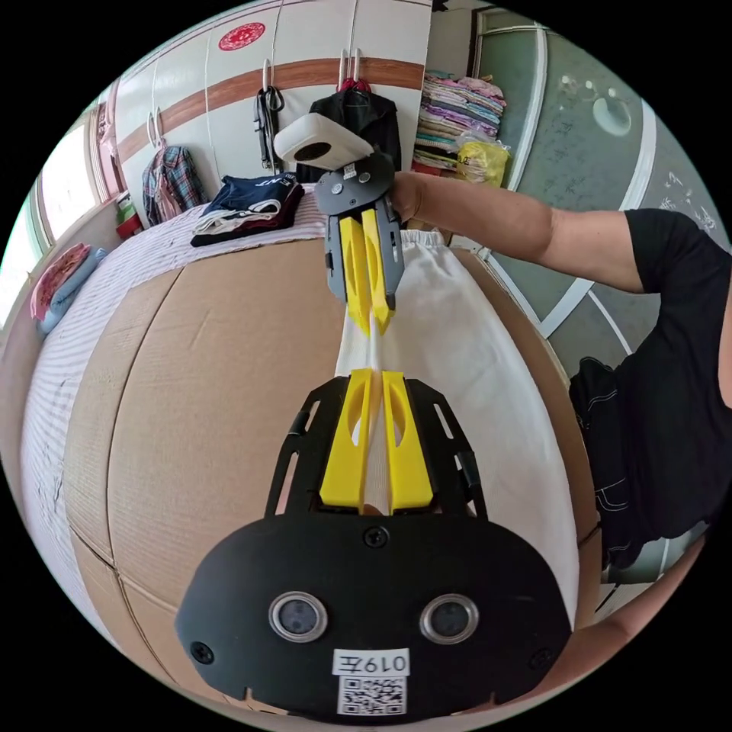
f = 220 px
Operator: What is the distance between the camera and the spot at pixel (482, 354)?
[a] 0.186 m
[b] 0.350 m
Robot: b
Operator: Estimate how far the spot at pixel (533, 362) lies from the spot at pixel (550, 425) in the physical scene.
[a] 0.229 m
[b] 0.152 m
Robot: b
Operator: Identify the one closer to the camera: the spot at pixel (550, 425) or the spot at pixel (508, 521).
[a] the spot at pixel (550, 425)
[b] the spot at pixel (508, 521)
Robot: b
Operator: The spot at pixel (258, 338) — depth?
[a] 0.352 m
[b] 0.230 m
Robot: a
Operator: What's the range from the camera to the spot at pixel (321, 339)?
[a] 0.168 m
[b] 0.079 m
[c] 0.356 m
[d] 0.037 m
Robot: c
